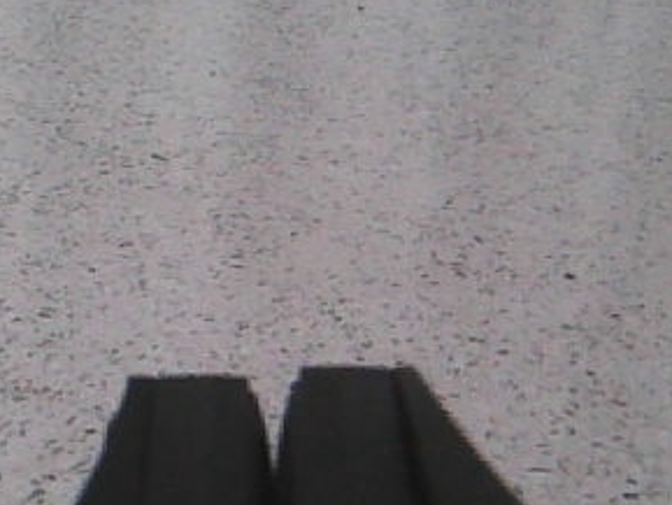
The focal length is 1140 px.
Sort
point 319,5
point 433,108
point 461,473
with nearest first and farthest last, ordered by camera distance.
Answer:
point 461,473, point 433,108, point 319,5

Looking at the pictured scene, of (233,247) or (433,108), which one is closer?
(233,247)

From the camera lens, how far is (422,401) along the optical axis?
103 millimetres

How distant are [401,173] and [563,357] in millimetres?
95

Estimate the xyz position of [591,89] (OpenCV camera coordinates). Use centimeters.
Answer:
(9.4, -6.1, 43.0)

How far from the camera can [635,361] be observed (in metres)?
0.284

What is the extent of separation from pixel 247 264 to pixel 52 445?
0.275 ft

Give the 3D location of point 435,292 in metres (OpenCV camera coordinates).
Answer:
(0.026, 0.010, 0.301)

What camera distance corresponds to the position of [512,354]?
281 mm

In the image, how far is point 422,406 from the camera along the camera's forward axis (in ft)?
0.336

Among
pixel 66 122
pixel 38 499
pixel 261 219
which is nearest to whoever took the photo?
pixel 38 499

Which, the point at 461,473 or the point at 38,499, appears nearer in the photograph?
the point at 461,473

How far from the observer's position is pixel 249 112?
15.17 inches

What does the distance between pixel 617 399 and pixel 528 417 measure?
0.023 m

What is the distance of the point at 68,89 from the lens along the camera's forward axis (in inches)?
15.20

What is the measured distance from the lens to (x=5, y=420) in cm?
24.1

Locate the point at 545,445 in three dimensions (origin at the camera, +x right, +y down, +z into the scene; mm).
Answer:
(44, 41, 254)

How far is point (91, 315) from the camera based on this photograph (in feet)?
0.904

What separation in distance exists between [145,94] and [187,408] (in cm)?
30.2

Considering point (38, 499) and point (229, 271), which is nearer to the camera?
point (38, 499)

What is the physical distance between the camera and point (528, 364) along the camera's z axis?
27.8cm

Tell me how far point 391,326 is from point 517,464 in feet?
0.168
